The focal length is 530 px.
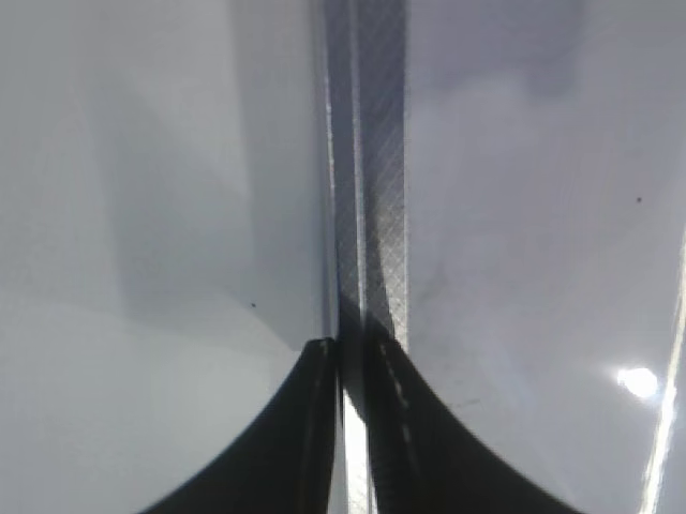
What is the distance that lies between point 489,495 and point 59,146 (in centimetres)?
10.5

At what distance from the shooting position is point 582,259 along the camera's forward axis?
0.452 ft

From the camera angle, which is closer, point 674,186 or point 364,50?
point 364,50

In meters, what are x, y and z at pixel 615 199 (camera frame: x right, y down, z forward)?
(0.069, -0.010, 0.134)

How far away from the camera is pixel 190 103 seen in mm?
115

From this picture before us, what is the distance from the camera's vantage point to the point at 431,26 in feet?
0.376

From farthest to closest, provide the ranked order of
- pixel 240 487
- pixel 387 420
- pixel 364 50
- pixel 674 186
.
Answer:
pixel 674 186
pixel 364 50
pixel 387 420
pixel 240 487

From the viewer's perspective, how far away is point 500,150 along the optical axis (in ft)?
0.411

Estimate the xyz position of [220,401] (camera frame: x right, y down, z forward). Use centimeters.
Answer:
(-3.2, 4.2, 13.8)

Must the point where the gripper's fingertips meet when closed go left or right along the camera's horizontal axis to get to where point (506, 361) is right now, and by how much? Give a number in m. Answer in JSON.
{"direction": "right", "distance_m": 0.041}

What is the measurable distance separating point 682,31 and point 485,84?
4.7 cm

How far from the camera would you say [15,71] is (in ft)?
0.353

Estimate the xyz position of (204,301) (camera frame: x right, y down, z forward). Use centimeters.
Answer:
(-3.4, 1.5, 12.9)

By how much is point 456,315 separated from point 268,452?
0.074 meters

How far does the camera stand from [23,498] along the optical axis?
0.452 feet

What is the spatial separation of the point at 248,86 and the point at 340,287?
0.051 meters

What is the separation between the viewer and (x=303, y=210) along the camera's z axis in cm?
12.6

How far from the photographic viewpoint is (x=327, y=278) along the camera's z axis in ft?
0.432

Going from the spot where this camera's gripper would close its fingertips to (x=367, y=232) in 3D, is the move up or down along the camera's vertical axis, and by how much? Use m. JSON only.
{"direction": "up", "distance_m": 0.037}

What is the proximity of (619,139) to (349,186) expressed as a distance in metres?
0.067

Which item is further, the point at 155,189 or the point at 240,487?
the point at 155,189

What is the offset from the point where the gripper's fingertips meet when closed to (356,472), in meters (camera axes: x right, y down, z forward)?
(0.001, 0.027, 0.021)

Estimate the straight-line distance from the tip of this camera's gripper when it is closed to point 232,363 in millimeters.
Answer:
35

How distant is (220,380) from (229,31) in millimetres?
84

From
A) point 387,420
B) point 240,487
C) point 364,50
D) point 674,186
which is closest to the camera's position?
point 240,487

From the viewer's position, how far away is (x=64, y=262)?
0.397ft

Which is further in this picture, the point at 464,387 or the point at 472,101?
the point at 464,387
